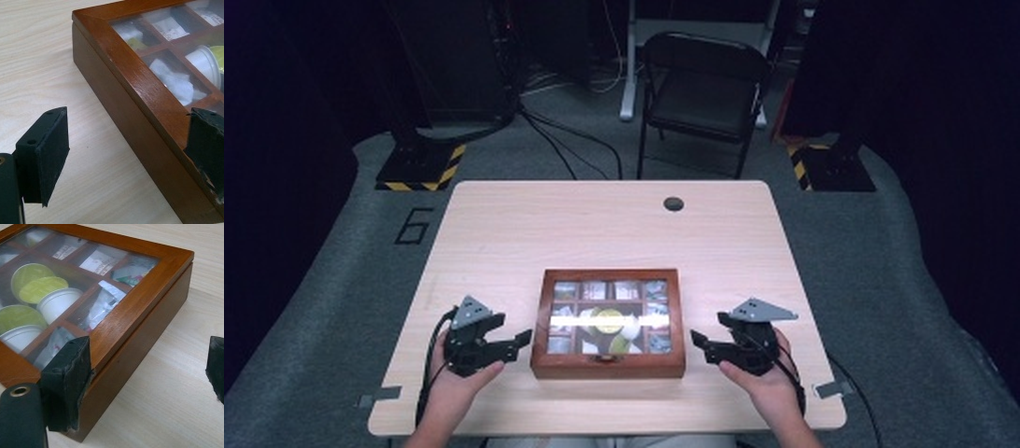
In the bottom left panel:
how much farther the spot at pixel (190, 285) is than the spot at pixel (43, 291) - 39 millimeters.
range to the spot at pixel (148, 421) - 169 millimeters.
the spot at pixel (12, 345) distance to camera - 169 millimeters.
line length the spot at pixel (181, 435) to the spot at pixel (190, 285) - 183 millimeters.
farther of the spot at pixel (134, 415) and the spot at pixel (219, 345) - The spot at pixel (134, 415).
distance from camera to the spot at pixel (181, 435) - 157 millimeters.
